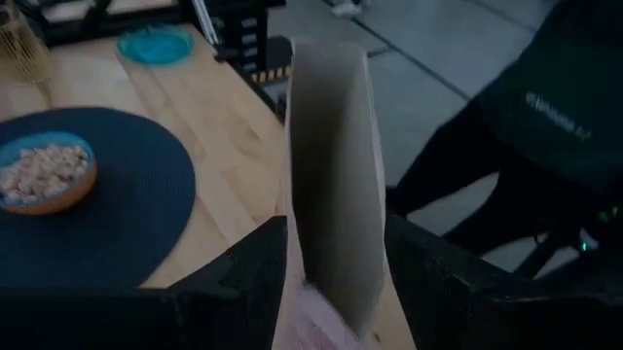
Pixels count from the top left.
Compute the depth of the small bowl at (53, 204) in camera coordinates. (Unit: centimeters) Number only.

38.6

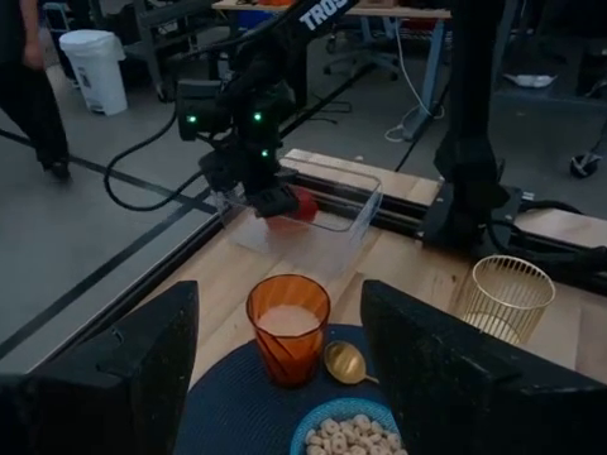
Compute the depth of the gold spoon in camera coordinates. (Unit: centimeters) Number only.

48.4

